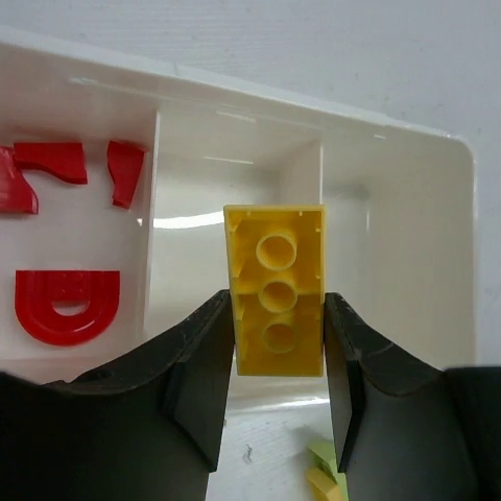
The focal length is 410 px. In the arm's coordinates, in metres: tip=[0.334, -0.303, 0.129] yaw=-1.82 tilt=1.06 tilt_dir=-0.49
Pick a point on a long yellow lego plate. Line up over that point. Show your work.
Long yellow lego plate: pixel (275, 242)
Spot straight below the gripper: (285, 300)
Gap right in the picture ≈ -0.010 m
Gap up in the picture ≈ 0.018 m
Picture right, in the arm's axes = (cos(yaw), sin(yaw)) = (cos(-1.82), sin(-1.82)) = (-0.247, -0.969)
Picture up, in the arm's axes = (-sin(yaw), cos(yaw)) = (0.969, -0.247)
Move = gap right · picture right + gap up · picture up = -0.010 · (-0.247, -0.969) + 0.018 · (0.969, -0.247) = (0.020, 0.005) m
Goal = tip + move = (0.334, -0.303) + (0.020, 0.005) = (0.354, -0.298) m
Distance to move = √(0.020² + 0.005²) = 0.021 m
Lined up before the move (within 0.02 m)? 0.021 ≥ 0.02, so no
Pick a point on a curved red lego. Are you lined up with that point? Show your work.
Curved red lego: pixel (41, 289)
Spot straight below the gripper: (285, 300)
Gap right in the picture ≈ -0.095 m
Gap up in the picture ≈ 0.008 m
Picture right, in the arm's axes = (cos(yaw), sin(yaw)) = (cos(-1.82), sin(-1.82)) = (-0.247, -0.969)
Picture up, in the arm's axes = (-sin(yaw), cos(yaw)) = (0.969, -0.247)
Move = gap right · picture right + gap up · picture up = -0.095 · (-0.247, -0.969) + 0.008 · (0.969, -0.247) = (0.031, 0.090) m
Goal = tip + move = (0.334, -0.303) + (0.031, 0.090) = (0.365, -0.213) m
Distance to move = √(0.031² + 0.090²) = 0.095 m
Lined up (within 0.02 m)? 0.095 ≥ 0.02, so no
